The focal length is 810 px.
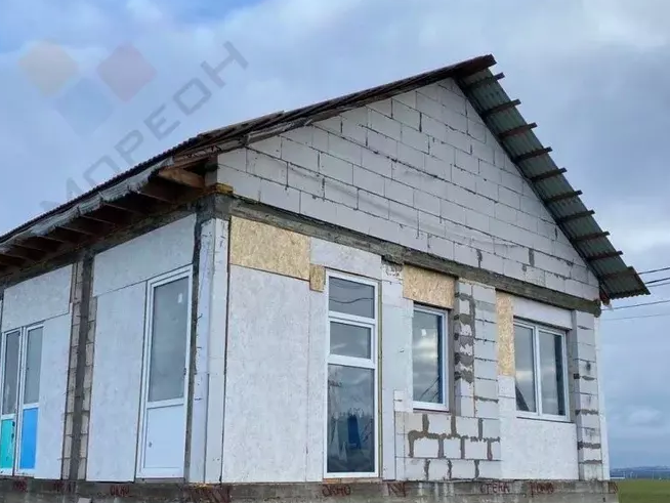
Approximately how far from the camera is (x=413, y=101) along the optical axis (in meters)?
11.4

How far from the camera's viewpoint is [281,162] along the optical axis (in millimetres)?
9283

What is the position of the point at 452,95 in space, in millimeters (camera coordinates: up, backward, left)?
(2292, -12156, -1734)

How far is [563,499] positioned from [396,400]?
13.0 feet

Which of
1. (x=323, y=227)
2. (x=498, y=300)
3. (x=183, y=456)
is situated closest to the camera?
(x=183, y=456)

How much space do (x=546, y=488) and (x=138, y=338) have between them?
6419 mm

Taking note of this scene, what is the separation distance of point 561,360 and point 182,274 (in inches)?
274

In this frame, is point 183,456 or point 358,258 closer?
point 183,456

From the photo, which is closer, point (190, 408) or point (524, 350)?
point (190, 408)

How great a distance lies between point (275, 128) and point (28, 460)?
19.0ft

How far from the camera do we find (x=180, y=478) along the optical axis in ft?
26.4

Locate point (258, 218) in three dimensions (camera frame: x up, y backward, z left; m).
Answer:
(0.35, -8.89, 0.83)

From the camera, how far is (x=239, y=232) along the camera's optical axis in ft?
28.3

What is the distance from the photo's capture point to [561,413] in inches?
500

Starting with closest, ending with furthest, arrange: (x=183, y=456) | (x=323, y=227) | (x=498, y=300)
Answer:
(x=183, y=456)
(x=323, y=227)
(x=498, y=300)

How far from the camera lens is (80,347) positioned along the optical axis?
1012 centimetres

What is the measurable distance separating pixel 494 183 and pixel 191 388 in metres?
6.24

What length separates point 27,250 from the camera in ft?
36.7

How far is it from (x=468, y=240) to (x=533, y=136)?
211 centimetres

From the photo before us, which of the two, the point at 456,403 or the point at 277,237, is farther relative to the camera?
the point at 456,403

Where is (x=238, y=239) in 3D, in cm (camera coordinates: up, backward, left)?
(13, -859, 102)

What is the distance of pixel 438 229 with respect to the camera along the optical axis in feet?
36.5

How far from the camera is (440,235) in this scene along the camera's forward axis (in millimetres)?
11117
